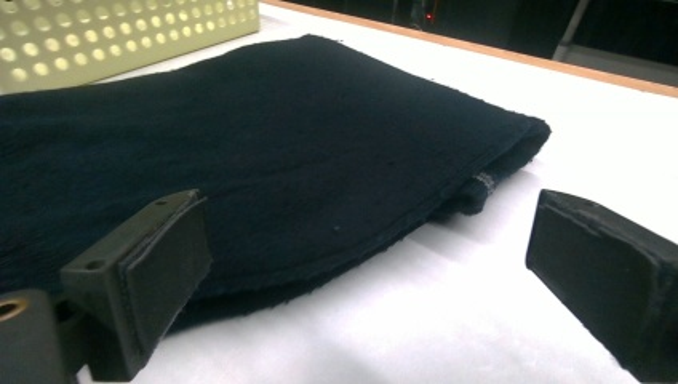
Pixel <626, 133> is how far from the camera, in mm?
270 mm

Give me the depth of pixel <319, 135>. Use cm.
22.7 cm

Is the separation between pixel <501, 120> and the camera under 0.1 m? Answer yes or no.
no

